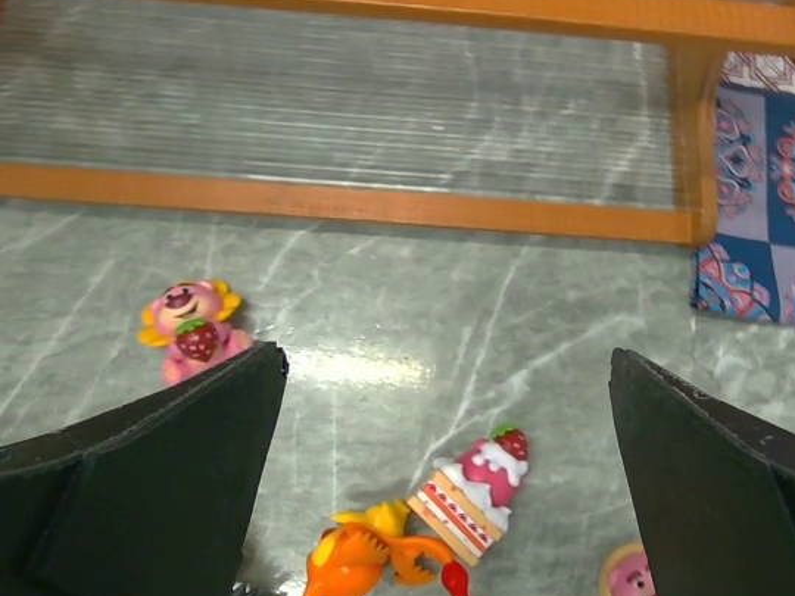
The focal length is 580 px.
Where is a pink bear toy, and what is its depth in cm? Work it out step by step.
Position in the image: (184, 323)
Edge pixels: (153, 347), (240, 301)
Apparent size = √((240 − 153)² + (347 − 301)²) = 98 px
Physical size ≈ 5.3 cm
Distance from the camera = focal length × physical size ÷ apparent size = 580 × 5.3 ÷ 98 = 31.4 cm
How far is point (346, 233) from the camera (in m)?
0.372
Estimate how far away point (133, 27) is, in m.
0.396
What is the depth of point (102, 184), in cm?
34.6
